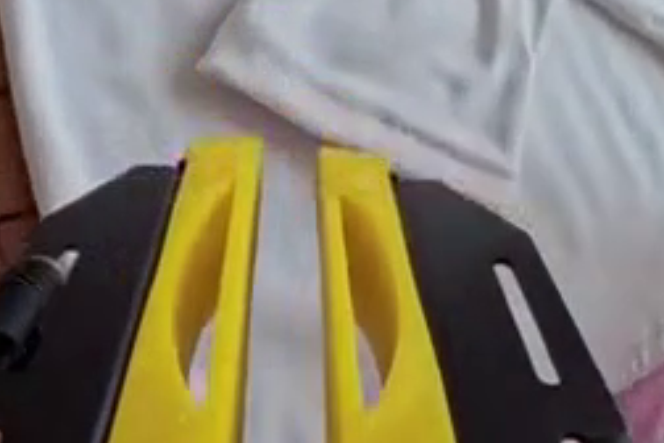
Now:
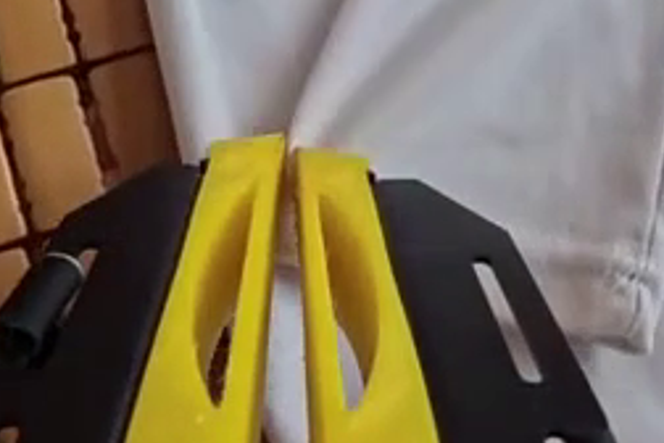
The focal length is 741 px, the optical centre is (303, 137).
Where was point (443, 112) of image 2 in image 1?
[222, 45]
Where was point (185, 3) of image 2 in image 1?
out of view
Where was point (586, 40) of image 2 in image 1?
[345, 2]
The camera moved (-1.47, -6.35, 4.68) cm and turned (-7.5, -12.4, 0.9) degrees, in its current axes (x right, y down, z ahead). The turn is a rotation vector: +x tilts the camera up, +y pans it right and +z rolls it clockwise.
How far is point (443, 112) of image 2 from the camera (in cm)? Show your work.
In image 1: (222, 45)
Lens distortion: small
With the camera's turn undone = (222, 45) rotated by (7.5, 12.4, -0.9) degrees = (381, -56)
Disparity in y = -56 - 112 = -168 px
Pixels from centre = -56 - 137 = -193 px
Depth = (focal length × move down - pixels from centre × move ahead) / disparity = (741 × (-6.35) - (-193) × 4.68) / (-168) = (-4705.35 - (-903.24)) / (-168) = -3802.11 / (-168) = 22.6 cm
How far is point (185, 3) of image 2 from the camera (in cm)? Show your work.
In image 1: out of view, so can't triangulate
Depth by eye ≈ 21.2 cm
